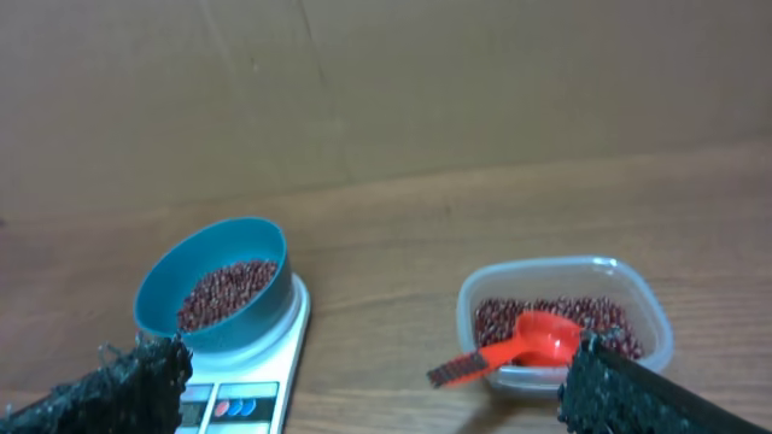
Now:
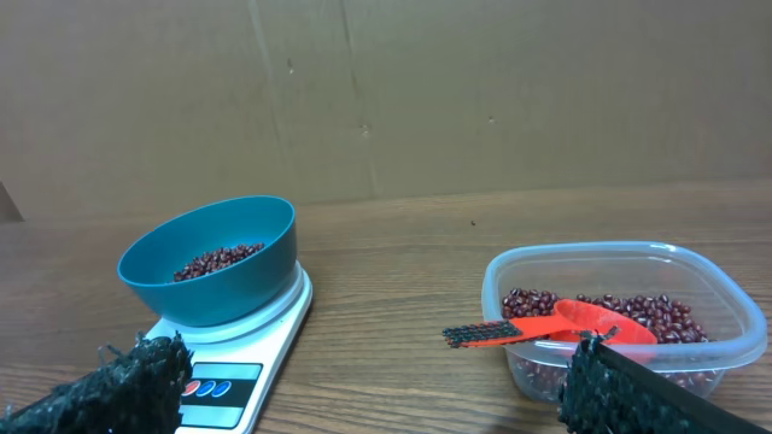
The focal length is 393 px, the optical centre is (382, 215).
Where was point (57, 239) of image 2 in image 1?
[48, 247]
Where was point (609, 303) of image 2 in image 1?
[562, 305]
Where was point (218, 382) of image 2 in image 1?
[245, 402]
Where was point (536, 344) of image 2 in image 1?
[500, 370]
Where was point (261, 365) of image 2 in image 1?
[277, 383]
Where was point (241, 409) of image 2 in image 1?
[268, 424]
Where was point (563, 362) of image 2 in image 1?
[521, 382]
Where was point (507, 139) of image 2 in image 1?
[475, 123]
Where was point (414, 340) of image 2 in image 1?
[403, 342]
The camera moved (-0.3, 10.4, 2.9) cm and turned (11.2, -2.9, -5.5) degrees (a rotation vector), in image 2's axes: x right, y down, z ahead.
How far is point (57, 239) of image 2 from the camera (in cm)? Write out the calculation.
In image 1: (48, 247)
Lens distortion: small
With the camera's turn undone = (48, 247) rotated by (-11.2, 2.9, 5.5) degrees = (67, 292)
Shift in y = 292 - 239 = 53 px
Pixels from centre = 292 - 215 = 77 px
Depth = (focal length * move down - pixels from centre * move ahead) / shift = (393 * 10.4 - 77 * 2.9) / 53 = (4087.2 - 223.3) / 53 = 3863.9 / 53 = 72.9 cm
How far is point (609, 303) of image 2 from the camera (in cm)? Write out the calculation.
In image 1: (562, 305)
Lens distortion: small
With the camera's turn undone = (562, 305) rotated by (-11.2, 2.9, 5.5) degrees = (587, 414)
Shift in y = 414 - 303 = 111 px
Pixels from centre = 414 - 215 = 199 px
Depth = (focal length * move down - pixels from centre * move ahead) / shift = (393 * 10.4 - 199 * 2.9) / 111 = (4087.2 - 577.1) / 111 = 3510.1 / 111 = 31.6 cm
